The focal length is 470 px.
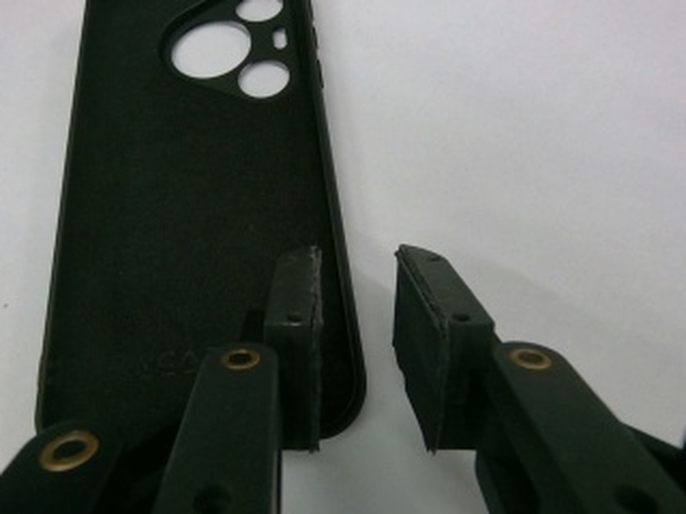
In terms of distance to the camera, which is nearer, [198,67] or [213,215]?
[213,215]

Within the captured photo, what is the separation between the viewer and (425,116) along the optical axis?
0.489ft

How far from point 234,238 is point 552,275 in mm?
86

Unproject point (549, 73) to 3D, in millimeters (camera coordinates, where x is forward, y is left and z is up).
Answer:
(155, -67, 60)

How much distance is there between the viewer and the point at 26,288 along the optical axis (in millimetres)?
127

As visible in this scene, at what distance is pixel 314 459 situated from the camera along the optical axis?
108 mm

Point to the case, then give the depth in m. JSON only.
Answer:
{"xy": [187, 215], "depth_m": 0.133}

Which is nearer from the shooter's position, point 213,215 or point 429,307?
point 429,307

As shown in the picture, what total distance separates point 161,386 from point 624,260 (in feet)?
0.393

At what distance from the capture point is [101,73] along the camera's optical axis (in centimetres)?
15.5

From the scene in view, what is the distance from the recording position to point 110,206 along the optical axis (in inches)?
5.30

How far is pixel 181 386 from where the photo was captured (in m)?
0.094

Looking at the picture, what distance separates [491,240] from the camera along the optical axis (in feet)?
0.429

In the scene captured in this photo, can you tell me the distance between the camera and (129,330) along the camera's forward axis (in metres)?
0.117

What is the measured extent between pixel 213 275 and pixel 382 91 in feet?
0.271

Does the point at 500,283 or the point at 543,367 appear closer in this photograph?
the point at 543,367

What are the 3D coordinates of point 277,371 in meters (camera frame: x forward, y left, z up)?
(0.066, 0.009, -0.016)
